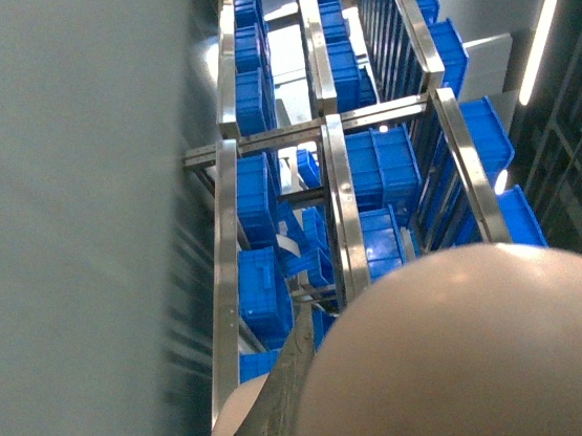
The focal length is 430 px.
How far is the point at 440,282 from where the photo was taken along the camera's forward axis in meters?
0.075

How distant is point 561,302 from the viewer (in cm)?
6.6

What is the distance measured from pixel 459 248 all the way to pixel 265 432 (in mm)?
50

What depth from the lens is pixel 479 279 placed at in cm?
7.2

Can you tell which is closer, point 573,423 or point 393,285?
point 573,423

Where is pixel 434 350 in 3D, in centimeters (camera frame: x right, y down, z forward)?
(2.3, 2.1, 6.7)

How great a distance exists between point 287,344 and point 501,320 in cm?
4.6

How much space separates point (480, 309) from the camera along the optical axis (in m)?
0.068

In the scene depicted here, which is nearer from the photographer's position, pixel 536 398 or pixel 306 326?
pixel 536 398

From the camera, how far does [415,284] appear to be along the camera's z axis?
0.252 feet

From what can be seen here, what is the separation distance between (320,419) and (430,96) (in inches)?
84.64

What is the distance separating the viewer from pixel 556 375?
6.0 centimetres

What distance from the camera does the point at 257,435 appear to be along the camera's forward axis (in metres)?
0.076

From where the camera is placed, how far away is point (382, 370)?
68 millimetres

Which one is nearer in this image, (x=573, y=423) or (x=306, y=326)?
(x=573, y=423)

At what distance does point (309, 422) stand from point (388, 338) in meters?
0.021

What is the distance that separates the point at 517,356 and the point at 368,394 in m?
0.023

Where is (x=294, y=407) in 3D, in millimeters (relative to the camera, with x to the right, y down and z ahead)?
(1, 37, 82)

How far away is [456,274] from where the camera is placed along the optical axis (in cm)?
7.5

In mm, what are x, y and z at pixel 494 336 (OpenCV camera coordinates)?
(32, 19, 65)
